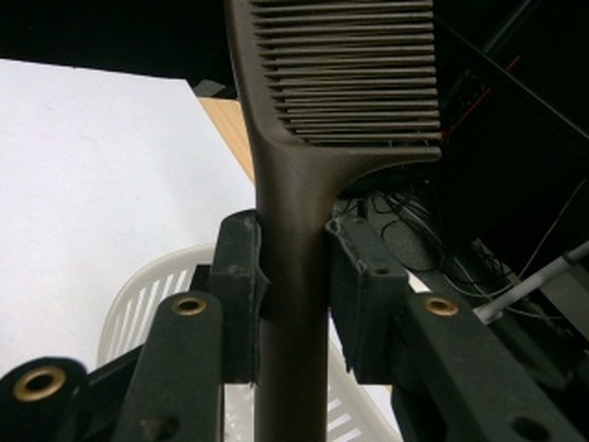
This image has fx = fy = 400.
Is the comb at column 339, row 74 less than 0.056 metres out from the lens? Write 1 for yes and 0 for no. 0
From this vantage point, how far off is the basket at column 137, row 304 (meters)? 0.158
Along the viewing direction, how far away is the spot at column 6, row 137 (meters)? 0.271
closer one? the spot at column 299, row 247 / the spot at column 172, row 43 spot at column 299, row 247
